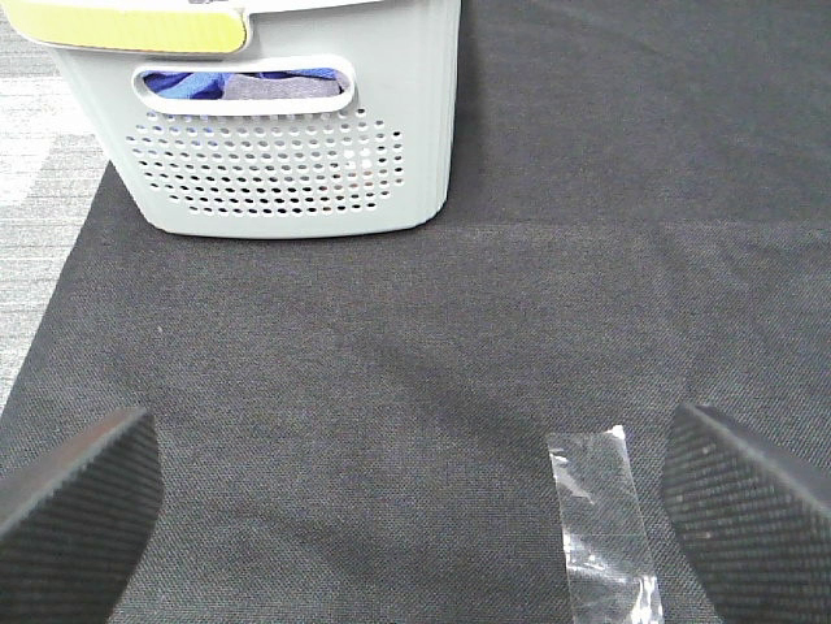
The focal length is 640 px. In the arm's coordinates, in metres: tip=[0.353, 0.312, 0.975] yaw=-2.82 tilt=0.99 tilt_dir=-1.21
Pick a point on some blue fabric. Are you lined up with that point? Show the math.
Blue fabric: at (175, 82)
Going straight down, the gripper lands: below the picture
Error right in the picture ≈ -0.139 m
Error up in the picture ≈ 0.264 m
Picture right, in the arm's axes = (cos(yaw), sin(yaw)) = (cos(-2.82), sin(-2.82)) = (-0.949, -0.316)
Picture up, in the arm's axes = (-sin(yaw), cos(yaw)) = (0.316, -0.949)
Move = error right * picture right + error up * picture up = -0.139 * (-0.949, -0.316) + 0.264 * (0.316, -0.949) = (0.215, -0.207) m
Goal = tip + move = (0.353, 0.312) + (0.215, -0.207) = (0.568, 0.105) m
Length of the move = sqrt(0.215^2 + (-0.207)^2) = 0.298 m
Lined up (within 0.02 m)? 0.298 >= 0.02, so no
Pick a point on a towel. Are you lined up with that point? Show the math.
Towel: at (281, 87)
Going straight down, the gripper lands: below the picture
Error right in the picture ≈ -0.082 m
Error up in the picture ≈ 0.271 m
Picture right, in the arm's axes = (cos(yaw), sin(yaw)) = (cos(-2.82), sin(-2.82)) = (-0.949, -0.316)
Picture up, in the arm's axes = (-sin(yaw), cos(yaw)) = (0.316, -0.949)
Move = error right * picture right + error up * picture up = -0.082 * (-0.949, -0.316) + 0.271 * (0.316, -0.949) = (0.163, -0.231) m
Goal = tip + move = (0.353, 0.312) + (0.163, -0.231) = (0.516, 0.081) m
Length of the move = sqrt(0.163^2 + (-0.231)^2) = 0.283 m
Lined up (within 0.02 m)? 0.283 >= 0.02, so no
